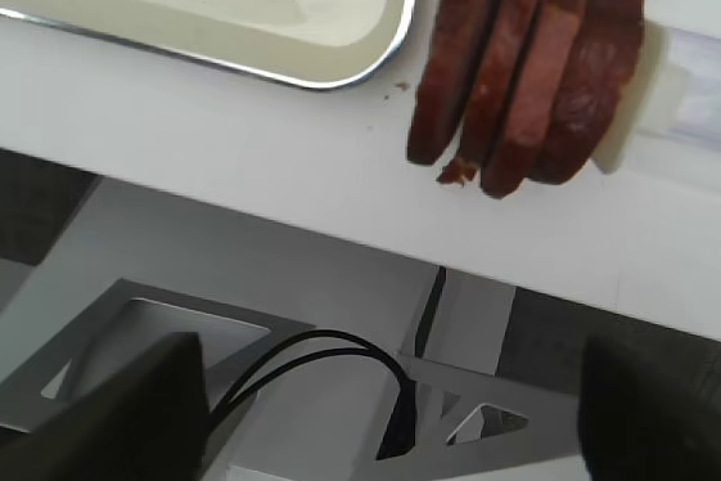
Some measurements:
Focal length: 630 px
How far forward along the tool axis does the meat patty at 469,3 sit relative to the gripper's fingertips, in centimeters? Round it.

5cm

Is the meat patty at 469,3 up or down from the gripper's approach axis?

up

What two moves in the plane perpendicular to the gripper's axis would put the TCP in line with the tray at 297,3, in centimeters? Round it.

3cm to the left and 6cm up

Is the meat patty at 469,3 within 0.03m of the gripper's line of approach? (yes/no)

no

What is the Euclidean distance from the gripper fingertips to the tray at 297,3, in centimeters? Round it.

14cm

